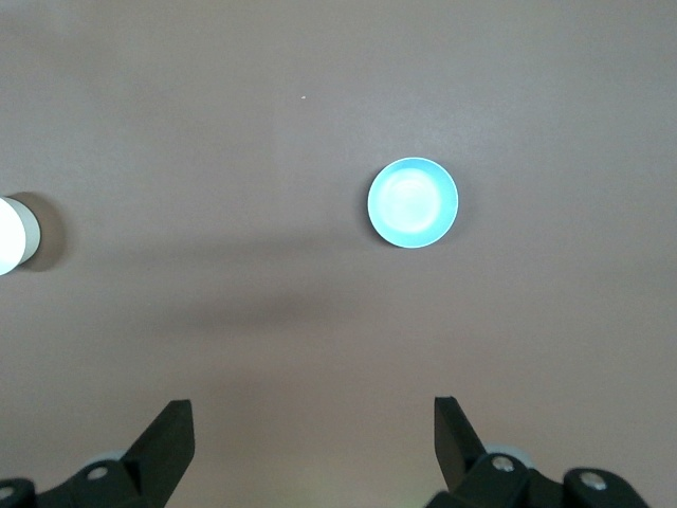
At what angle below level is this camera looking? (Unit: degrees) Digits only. 80
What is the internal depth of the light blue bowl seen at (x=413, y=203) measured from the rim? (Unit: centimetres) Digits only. 2.2
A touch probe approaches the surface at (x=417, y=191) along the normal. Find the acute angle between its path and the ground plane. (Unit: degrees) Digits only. 86
